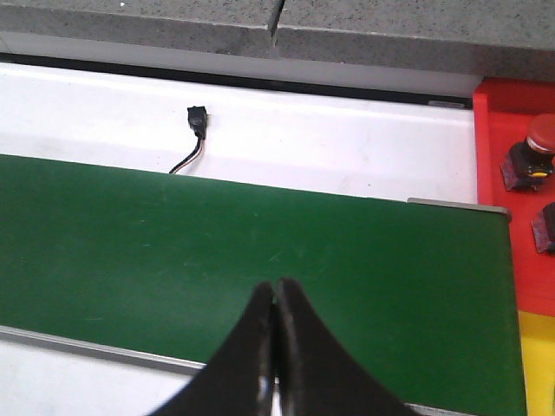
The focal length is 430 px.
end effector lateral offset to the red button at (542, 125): right by 8.6 in
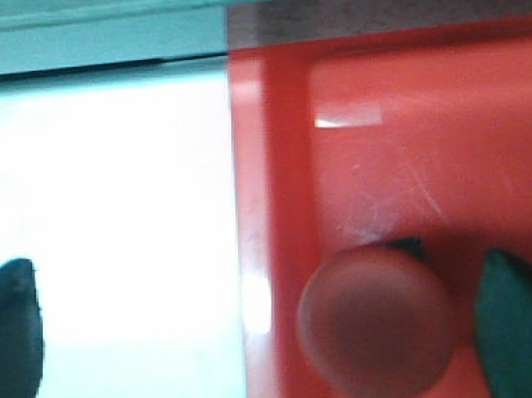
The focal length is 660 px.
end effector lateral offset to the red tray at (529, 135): right by 3.6 in
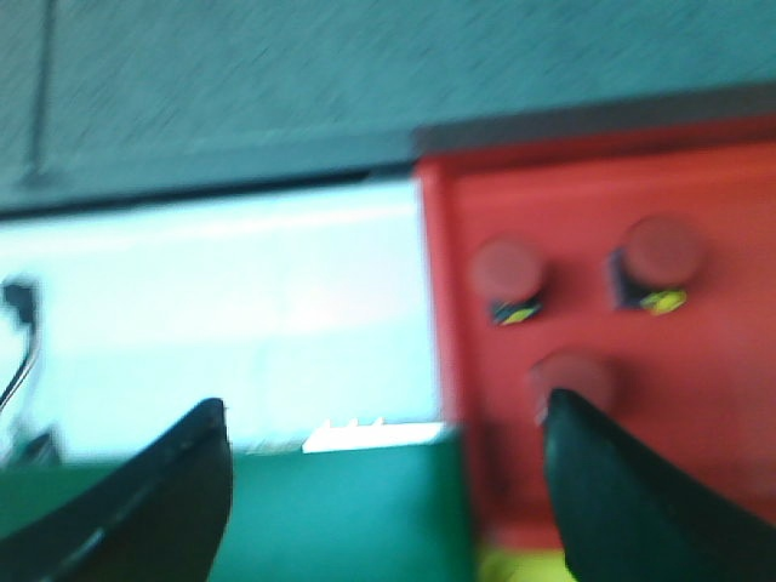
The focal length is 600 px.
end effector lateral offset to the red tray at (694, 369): right by 6.8 in
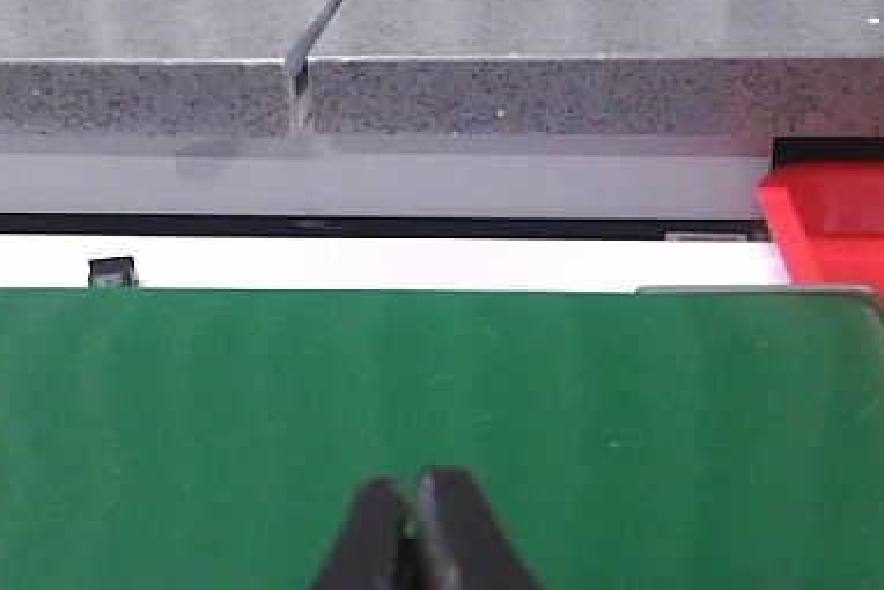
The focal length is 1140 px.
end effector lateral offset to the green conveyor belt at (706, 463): right by 2.9 in
